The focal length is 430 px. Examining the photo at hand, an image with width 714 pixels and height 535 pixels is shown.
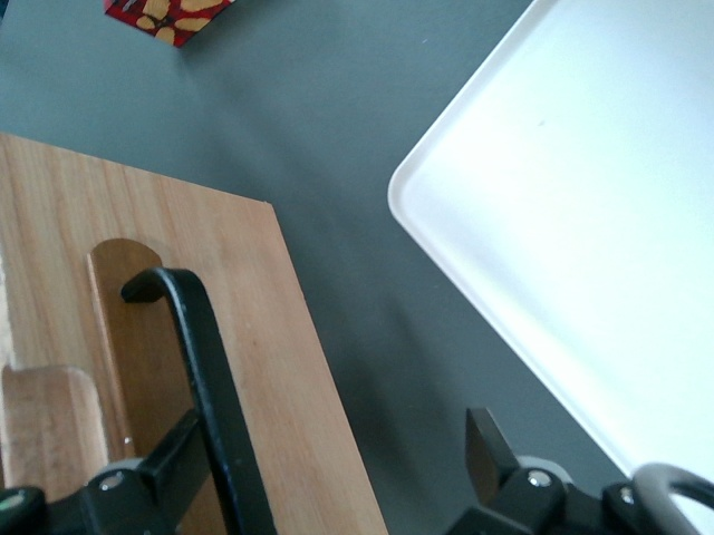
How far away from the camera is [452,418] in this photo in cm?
37.4

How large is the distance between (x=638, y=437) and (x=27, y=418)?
1.140ft

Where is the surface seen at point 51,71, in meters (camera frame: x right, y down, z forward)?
(-0.587, -0.372, 0.806)

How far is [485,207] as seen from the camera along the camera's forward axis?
0.359 meters

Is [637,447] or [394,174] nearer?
[637,447]

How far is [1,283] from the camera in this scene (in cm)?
14.5

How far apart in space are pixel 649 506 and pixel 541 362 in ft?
0.860

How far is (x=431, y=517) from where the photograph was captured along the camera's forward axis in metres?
0.382

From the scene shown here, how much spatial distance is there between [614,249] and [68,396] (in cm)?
33.1

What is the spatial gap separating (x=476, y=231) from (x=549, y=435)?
171 millimetres

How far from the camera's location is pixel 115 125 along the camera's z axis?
67.9 cm

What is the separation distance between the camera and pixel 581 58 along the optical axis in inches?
12.66

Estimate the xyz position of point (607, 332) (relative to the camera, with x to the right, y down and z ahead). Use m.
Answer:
(0.178, 0.047, 0.309)

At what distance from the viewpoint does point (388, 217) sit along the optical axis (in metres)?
0.413

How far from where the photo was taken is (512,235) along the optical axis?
347 millimetres

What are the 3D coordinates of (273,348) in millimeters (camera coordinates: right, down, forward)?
(-47, 43, 230)

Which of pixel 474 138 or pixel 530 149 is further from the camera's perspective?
pixel 474 138

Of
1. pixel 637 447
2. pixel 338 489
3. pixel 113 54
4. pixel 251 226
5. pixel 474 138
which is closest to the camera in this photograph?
pixel 338 489

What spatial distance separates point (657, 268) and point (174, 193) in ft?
1.029

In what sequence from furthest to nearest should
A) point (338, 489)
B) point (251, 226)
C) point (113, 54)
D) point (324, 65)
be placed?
point (113, 54) > point (324, 65) > point (251, 226) > point (338, 489)

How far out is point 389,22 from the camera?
0.414 meters

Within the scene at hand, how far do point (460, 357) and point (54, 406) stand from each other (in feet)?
0.980

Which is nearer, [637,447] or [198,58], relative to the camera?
[637,447]
